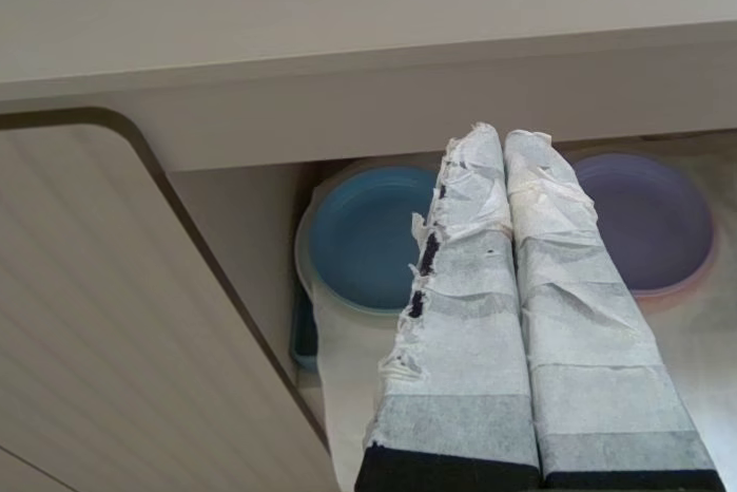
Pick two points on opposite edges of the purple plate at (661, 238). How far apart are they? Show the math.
True size: about 17.4 cm
Endpoints: (627, 154), (680, 284)
Apparent size = sqrt((680 - 627)^2 + (284 - 154)^2) = 140 px
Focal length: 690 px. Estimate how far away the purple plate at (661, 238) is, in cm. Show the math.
Distance = focal length * true size / apparent size = 690 * 17.4 / 140 = 85.8 cm
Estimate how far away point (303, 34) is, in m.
0.412
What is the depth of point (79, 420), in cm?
80.0
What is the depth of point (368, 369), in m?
0.766
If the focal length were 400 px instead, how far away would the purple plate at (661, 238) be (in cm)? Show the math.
Distance = focal length * true size / apparent size = 400 * 17.4 / 140 = 49.7 cm
